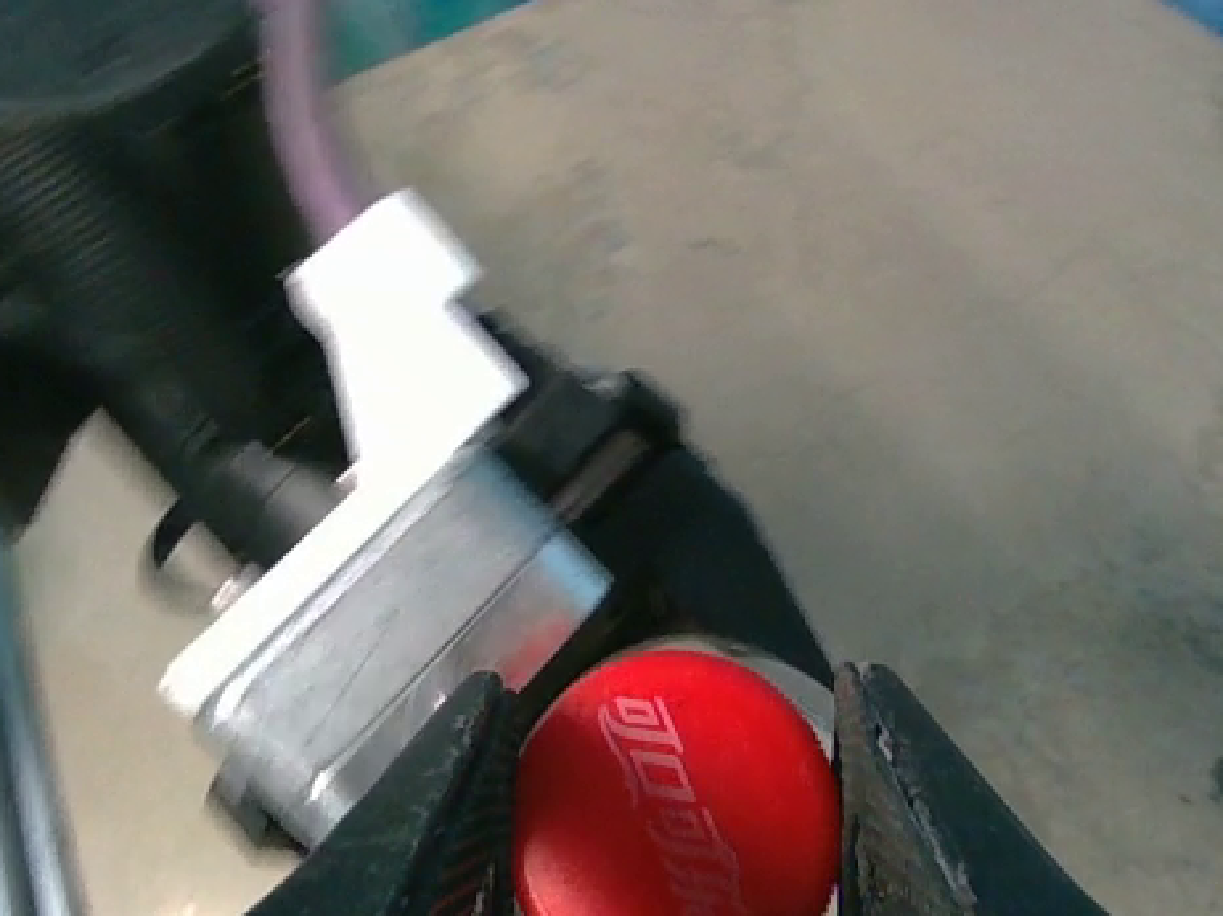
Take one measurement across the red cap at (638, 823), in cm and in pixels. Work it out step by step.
True span: about 2.0 cm
Edge pixels: (514, 823), (837, 823)
Apparent span = 837 - 514 = 323 px
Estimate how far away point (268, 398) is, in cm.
18.5
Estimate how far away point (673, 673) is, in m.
0.09
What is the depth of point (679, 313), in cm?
52.3
